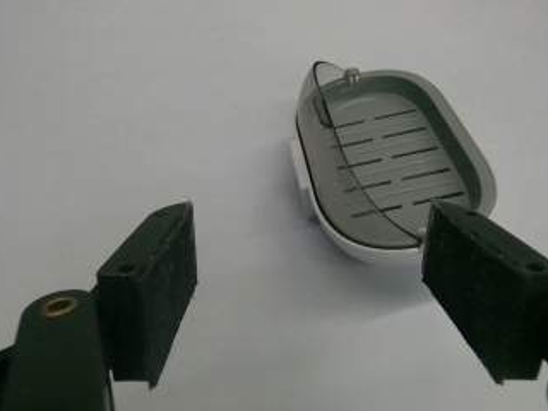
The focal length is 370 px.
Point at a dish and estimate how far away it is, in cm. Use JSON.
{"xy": [398, 168], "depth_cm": 20.4}
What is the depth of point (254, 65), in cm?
31.0
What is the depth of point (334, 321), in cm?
18.3
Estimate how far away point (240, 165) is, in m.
0.240
